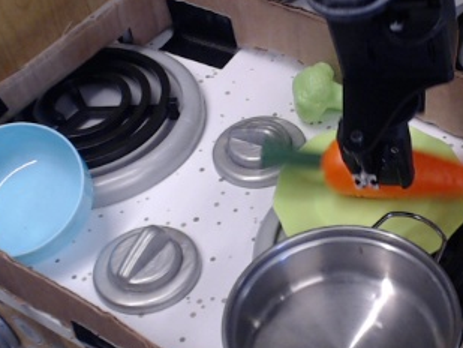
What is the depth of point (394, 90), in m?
0.369
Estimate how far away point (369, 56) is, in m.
0.362
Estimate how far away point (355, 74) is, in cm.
37.2
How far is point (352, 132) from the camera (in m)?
0.360
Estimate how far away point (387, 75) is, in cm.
37.0
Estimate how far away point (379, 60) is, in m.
0.363
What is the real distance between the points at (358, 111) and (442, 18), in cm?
5.2
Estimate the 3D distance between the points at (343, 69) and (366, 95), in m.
0.014
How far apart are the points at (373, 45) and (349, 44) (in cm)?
0.9
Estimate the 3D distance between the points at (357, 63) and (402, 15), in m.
0.034
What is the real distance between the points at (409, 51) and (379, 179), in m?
0.054
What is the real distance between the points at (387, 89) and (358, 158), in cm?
3.4
